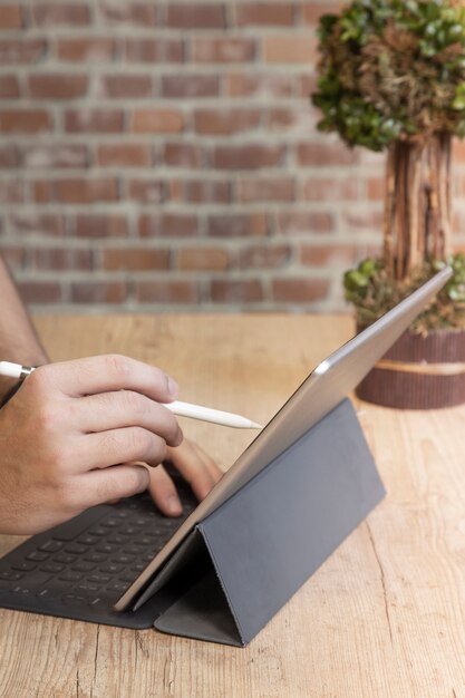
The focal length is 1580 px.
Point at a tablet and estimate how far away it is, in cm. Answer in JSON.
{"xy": [299, 414], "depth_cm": 100.8}
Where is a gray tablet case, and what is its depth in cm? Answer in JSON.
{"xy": [270, 535], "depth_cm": 104.8}
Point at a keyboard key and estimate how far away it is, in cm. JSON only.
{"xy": [77, 525], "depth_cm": 114.7}
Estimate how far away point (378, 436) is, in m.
1.382
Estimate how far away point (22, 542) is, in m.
1.134
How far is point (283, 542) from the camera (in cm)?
106.4
